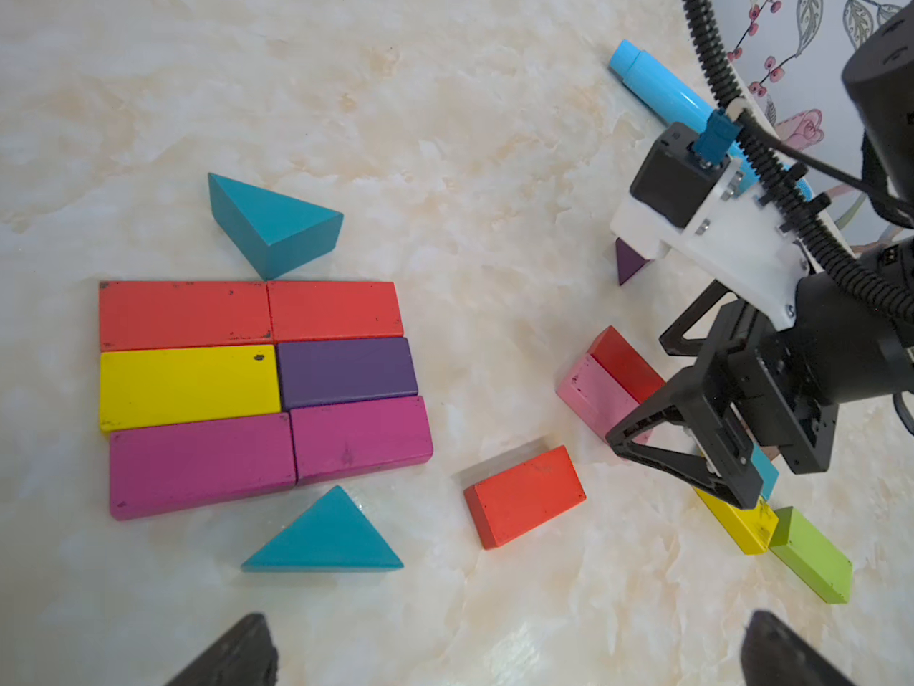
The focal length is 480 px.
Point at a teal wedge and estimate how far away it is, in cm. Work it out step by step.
Position in the image: (276, 223)
Edge pixels: (254, 268), (277, 194)
Size in the image = √((277 − 254)² + (268 − 194)²) = 77 px
True size ≈ 3.5 cm
Depth = focal length × true size / size in the image = 480 × 3.5 / 77 = 21.8 cm
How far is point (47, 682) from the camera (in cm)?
15.5
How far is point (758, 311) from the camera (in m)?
0.223
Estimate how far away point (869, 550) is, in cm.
37.4
